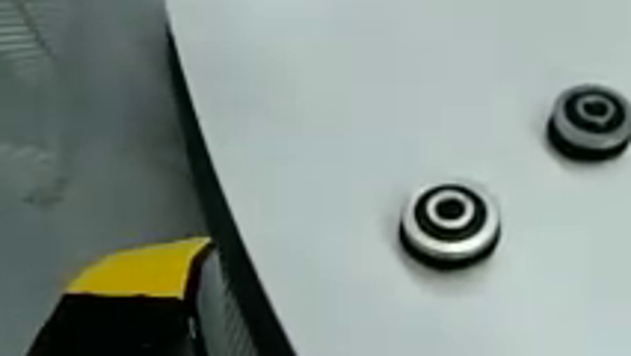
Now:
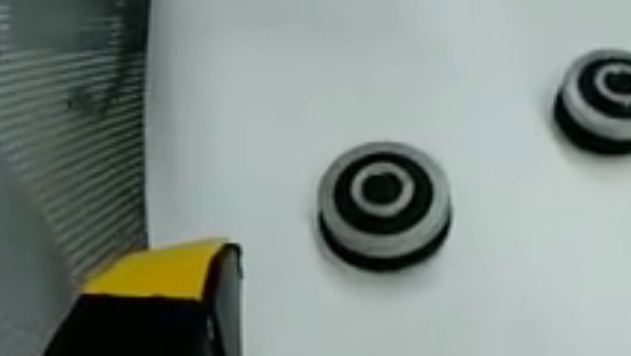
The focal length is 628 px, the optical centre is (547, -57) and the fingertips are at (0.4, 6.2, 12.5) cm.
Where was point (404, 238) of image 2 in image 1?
[467, 244]
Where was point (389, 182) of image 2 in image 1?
[454, 204]
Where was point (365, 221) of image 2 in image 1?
[437, 231]
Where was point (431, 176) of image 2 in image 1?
[482, 198]
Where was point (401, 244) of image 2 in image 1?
[465, 248]
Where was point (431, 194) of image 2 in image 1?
[485, 211]
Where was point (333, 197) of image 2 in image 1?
[411, 219]
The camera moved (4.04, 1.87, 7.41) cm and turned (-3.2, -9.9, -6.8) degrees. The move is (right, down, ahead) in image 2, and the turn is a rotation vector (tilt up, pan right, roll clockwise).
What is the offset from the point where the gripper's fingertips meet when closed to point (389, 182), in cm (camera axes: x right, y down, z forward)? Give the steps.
Match in image 1: (454, 204)
Lens distortion: large, but it has little effect on this depth
Corrected for the turn = (454, 204) rotated by (3.2, 9.9, 6.8) degrees = (537, 154)
Parallax in x = 537 - 389 = 148 px
Pixels from centre = 537 - 547 = -10 px
Depth = (focal length × move right - pixels from centre × move ahead) / parallax = (628 × 4.04 - (-10) × 7.41) / 148 = (2537.12 - (-74.1)) / 148 = 2611.22 / 148 = 17.6 cm
Right of the camera ≈ -4.8 cm
Down from the camera ≈ 7.2 cm
Offset = (right, down, depth) - fingertips = (-4.8, 7.2, 17.6) - (0.4, 6.2, 12.5) = (-5.2, 1.0, 5.1) cm
Would closing now pinch that exact spot? no
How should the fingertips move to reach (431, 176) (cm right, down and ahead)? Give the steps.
Match in image 1: (482, 198)
Lens distortion: large, but it has little effect on this depth
Corrected for the turn = (482, 198) rotated by (3.2, 9.9, 6.8) degrees = (564, 154)
Parallax in x = 564 - 431 = 133 px
Pixels from centre = 564 - 547 = 17 px
Depth = (focal length × move right - pixels from centre × move ahead) / parallax = (628 × 4.04 - 17 × 7.41) / 133 = (2537.12 - 125.97) / 133 = 2411.15 / 133 = 18.1 cm
Right of the camera ≈ -3.6 cm
Down from the camera ≈ 7.1 cm
Offset = (right, down, depth) - fingertips = (-3.6, 7.1, 18.1) - (0.4, 6.2, 12.5) = (-4.0, 0.9, 5.6) cm
Would closing now pinch that exact spot? no
